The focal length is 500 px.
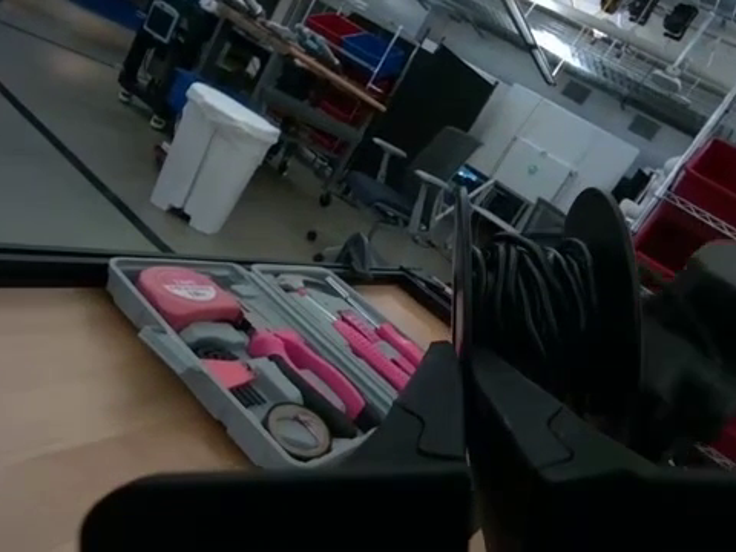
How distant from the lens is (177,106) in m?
3.361

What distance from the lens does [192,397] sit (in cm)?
31.0

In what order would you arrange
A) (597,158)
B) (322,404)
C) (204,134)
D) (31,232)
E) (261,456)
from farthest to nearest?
(597,158)
(204,134)
(31,232)
(322,404)
(261,456)

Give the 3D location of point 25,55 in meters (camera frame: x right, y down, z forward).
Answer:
(-2.354, -1.522, 3.686)

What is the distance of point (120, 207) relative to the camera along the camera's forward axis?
7.908 feet

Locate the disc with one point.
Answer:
(609, 292)

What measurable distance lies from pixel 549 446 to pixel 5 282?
346 millimetres

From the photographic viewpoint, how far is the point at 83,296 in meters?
0.344

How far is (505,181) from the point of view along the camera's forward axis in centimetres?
482.0

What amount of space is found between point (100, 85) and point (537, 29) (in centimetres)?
389.7

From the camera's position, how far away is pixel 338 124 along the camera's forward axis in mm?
3607

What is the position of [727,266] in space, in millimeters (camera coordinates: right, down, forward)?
(192, -5, 245)

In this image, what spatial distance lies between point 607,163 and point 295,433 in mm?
4775

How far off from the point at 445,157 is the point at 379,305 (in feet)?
9.070

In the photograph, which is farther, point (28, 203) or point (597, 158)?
point (597, 158)

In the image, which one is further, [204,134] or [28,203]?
[204,134]

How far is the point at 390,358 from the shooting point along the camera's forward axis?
45.5 cm

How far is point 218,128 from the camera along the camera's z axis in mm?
2442
